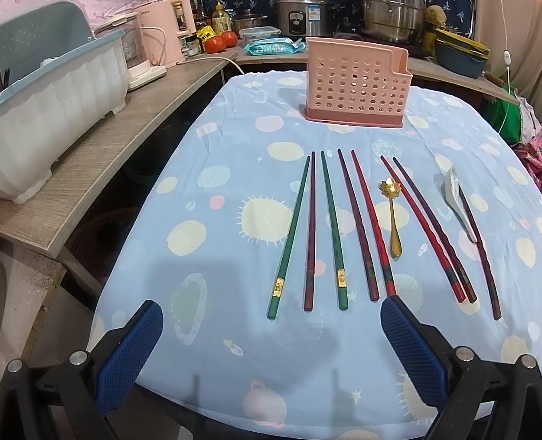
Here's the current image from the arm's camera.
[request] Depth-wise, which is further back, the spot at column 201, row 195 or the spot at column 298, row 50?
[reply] That's the spot at column 298, row 50.
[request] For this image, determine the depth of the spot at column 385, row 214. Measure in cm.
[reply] 29.4 centimetres.
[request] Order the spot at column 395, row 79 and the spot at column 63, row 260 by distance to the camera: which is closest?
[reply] The closer one is the spot at column 63, row 260.
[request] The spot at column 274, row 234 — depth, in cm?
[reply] Depth: 28.2 centimetres.
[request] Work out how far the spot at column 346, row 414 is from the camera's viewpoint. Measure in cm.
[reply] 16.4 centimetres, roughly.
